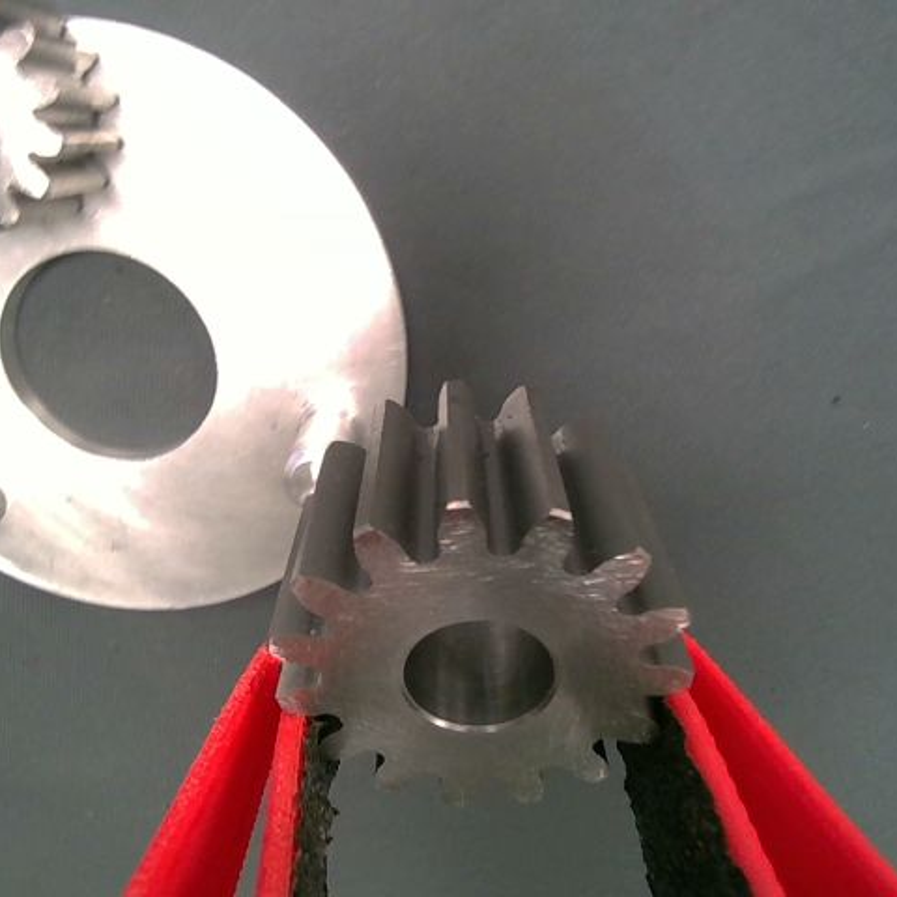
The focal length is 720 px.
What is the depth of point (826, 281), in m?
0.157
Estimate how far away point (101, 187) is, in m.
0.141
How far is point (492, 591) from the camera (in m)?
0.066
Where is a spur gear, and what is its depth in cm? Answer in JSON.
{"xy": [477, 615], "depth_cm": 6.8}
